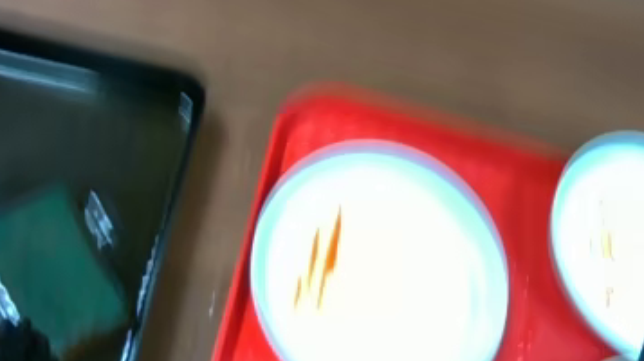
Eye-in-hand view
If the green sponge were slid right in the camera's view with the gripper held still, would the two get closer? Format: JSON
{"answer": "yes"}
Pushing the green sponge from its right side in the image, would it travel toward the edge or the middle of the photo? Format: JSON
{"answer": "the edge"}
